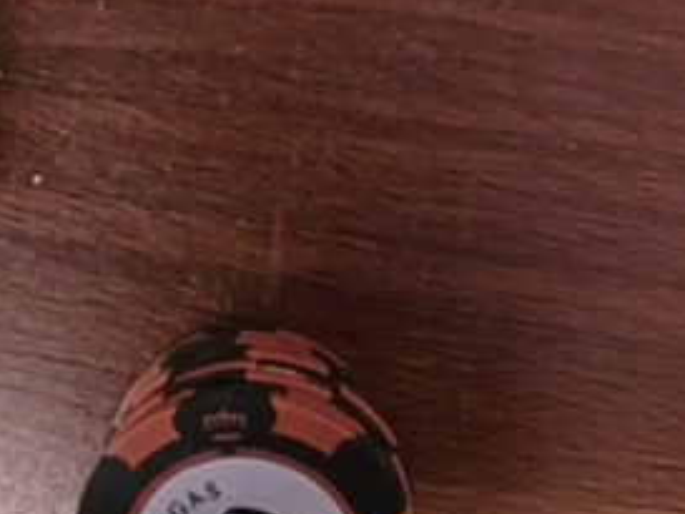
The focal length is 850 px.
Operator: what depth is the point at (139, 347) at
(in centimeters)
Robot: 12.0
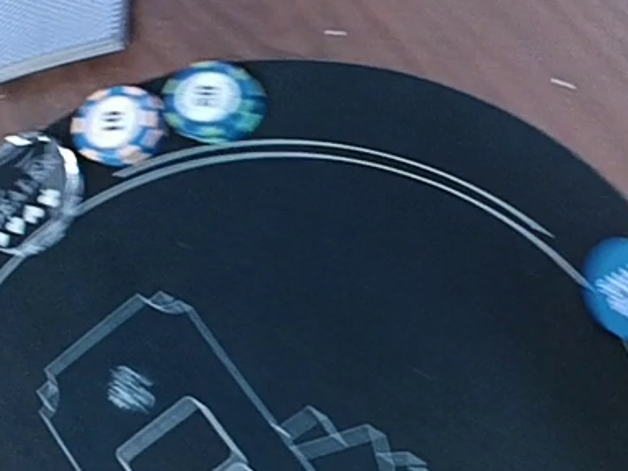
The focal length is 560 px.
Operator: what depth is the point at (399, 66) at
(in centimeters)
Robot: 26.9
